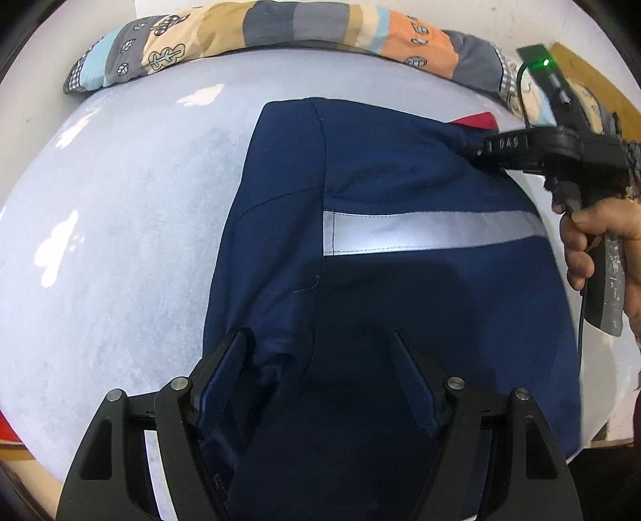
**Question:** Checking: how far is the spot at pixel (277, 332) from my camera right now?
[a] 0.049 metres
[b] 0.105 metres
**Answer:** [b] 0.105 metres

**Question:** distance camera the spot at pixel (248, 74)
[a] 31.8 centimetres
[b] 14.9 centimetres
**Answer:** [a] 31.8 centimetres

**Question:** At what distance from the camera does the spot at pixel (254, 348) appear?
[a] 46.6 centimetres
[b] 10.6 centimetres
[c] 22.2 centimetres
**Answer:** [b] 10.6 centimetres

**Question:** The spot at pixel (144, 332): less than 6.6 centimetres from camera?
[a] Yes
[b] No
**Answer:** [b] No

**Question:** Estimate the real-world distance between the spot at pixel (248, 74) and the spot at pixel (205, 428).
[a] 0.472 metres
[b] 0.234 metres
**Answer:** [a] 0.472 metres

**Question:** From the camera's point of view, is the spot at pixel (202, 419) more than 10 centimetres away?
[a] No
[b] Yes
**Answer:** [a] No

